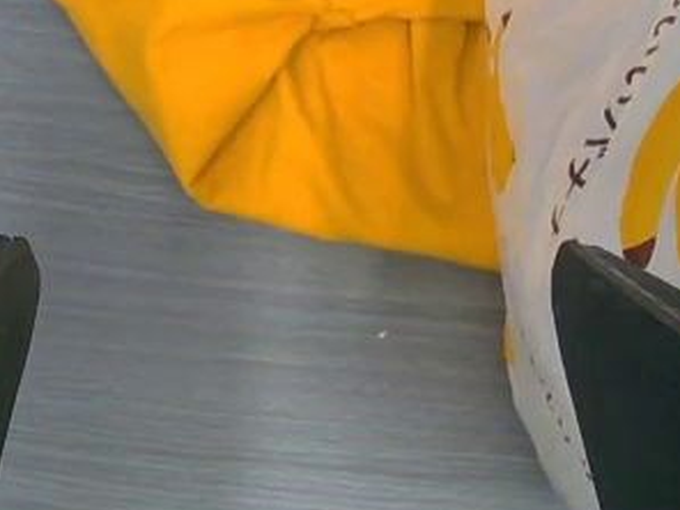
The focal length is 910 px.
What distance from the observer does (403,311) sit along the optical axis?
39.3cm

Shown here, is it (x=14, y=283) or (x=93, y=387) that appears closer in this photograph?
(x=14, y=283)

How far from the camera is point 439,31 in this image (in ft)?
1.283

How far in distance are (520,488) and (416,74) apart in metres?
0.179

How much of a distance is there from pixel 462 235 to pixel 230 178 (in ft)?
0.333

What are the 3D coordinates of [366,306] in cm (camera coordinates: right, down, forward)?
(1.1, 2.1, 39.3)

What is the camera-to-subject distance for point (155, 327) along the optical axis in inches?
15.31

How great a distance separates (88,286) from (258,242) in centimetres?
7.5

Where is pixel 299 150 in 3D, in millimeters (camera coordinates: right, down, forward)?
(-17, -45, 381)

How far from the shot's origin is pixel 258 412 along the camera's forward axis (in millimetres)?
387

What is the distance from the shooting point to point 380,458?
0.387 m

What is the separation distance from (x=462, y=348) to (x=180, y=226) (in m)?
0.132

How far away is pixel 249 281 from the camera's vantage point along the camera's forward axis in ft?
1.287

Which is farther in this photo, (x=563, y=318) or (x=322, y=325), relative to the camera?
(x=322, y=325)

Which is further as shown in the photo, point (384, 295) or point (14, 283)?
point (384, 295)

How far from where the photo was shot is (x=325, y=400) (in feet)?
1.275

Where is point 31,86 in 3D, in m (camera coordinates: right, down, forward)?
(-0.140, -0.076, 0.398)

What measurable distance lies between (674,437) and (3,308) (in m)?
0.094

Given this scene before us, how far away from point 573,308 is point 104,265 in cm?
28.5

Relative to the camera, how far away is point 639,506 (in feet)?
0.390

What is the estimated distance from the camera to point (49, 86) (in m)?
0.398
